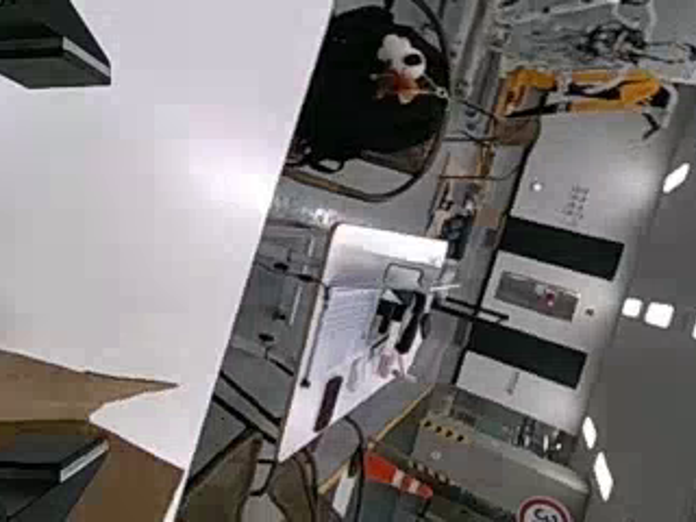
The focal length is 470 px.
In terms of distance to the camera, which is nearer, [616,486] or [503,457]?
[616,486]

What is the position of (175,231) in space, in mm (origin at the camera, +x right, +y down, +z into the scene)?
(-171, -29, 460)

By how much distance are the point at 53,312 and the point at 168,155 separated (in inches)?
6.53

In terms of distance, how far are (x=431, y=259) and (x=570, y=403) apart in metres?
8.278

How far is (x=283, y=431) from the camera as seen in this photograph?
3.627ft

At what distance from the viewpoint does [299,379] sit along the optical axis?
3.560ft

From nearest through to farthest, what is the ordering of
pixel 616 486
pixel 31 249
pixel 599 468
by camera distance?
pixel 31 249, pixel 616 486, pixel 599 468

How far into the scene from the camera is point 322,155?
1270 mm

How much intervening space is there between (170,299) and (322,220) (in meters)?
2.439

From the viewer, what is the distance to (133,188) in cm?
40.5

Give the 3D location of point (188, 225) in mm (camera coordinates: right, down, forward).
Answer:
(-162, -36, 473)

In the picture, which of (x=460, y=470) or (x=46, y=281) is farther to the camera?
(x=460, y=470)

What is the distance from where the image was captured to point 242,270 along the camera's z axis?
22.43 inches

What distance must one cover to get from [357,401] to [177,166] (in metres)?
1.248

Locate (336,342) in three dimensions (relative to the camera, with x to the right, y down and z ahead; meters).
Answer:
(-0.031, 0.208, 1.201)

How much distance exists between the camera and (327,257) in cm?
105.8

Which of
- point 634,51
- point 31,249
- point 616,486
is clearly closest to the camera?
point 31,249

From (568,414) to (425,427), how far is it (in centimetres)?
294.2

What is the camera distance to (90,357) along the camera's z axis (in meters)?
0.415

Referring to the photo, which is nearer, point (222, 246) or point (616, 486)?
point (222, 246)

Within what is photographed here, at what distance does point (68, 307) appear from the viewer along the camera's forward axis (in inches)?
15.06

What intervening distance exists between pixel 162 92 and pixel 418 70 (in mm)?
791

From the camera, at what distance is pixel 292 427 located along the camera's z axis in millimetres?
1133
